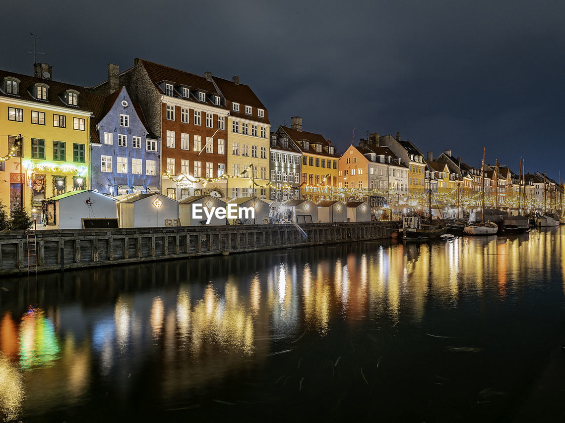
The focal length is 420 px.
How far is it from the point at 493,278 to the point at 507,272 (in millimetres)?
2905

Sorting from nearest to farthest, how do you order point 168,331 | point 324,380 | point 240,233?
point 324,380 → point 168,331 → point 240,233

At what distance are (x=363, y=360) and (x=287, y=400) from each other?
3034mm

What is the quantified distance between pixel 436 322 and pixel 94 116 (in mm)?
37877

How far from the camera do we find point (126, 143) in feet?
138

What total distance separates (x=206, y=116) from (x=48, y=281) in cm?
3186

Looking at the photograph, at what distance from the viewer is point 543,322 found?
49.7 feet

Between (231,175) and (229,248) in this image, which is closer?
(229,248)

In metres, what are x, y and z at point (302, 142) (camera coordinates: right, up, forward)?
(3.14, 11.06, 66.91)

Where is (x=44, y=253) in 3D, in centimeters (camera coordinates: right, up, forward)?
(-1296, -231, 2245)

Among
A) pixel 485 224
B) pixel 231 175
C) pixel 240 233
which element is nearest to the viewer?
pixel 240 233

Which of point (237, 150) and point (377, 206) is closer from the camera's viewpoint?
point (237, 150)

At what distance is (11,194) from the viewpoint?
33528mm

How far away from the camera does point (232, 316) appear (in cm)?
1512

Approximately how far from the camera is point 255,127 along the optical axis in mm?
55364

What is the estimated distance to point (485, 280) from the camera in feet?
77.9

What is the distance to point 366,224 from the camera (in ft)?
173

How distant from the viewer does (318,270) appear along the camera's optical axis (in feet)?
88.4

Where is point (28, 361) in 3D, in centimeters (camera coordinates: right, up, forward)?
(-642, -380, 1040)

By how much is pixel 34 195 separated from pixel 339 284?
27894 millimetres

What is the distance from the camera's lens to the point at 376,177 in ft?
257

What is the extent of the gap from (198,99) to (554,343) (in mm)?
43214

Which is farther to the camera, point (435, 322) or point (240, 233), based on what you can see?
point (240, 233)
